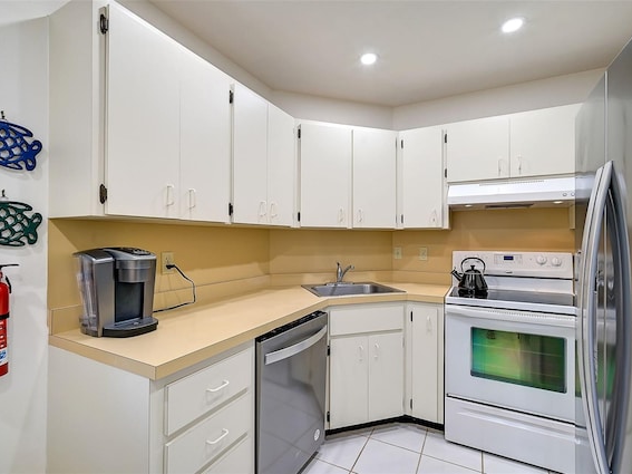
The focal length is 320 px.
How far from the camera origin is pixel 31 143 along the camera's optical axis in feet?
4.20

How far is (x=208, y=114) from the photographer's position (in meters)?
1.62

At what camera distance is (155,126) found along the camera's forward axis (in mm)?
1366

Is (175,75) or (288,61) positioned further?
(288,61)

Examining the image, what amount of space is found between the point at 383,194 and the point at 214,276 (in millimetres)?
1412

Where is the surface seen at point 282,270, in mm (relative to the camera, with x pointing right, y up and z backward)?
(-276, -277, -2682)

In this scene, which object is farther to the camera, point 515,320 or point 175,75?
point 515,320

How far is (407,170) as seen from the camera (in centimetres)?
255

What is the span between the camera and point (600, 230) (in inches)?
35.5

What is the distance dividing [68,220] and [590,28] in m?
2.88

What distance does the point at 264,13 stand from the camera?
1.76 m

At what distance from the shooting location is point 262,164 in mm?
2021

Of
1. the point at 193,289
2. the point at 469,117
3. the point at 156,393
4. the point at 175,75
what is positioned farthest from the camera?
the point at 469,117

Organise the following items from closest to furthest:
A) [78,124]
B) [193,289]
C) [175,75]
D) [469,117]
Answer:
[78,124]
[175,75]
[193,289]
[469,117]

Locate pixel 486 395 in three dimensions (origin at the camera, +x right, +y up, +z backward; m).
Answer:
(1.05, -0.97, -1.97)

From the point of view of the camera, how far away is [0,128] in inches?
46.8

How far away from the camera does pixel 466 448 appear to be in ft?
6.66

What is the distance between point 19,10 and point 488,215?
115 inches

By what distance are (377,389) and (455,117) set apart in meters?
2.24

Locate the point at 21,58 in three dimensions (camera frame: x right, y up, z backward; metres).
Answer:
(-1.13, 0.68, -1.25)

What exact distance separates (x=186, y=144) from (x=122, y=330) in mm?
843

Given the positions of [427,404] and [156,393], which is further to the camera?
[427,404]

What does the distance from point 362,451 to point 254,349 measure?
1.16 meters
